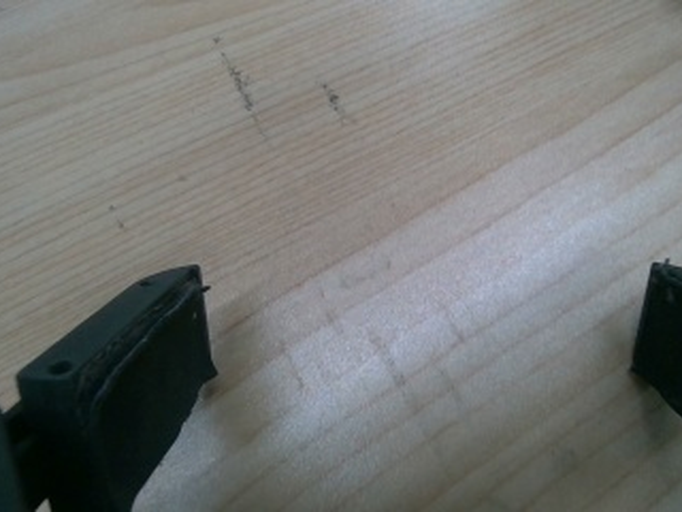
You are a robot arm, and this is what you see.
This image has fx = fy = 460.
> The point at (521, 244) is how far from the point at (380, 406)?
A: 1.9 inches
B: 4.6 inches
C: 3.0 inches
A
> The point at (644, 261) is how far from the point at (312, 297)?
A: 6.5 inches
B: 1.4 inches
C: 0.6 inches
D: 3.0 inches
D
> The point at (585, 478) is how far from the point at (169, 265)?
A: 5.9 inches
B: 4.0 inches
B
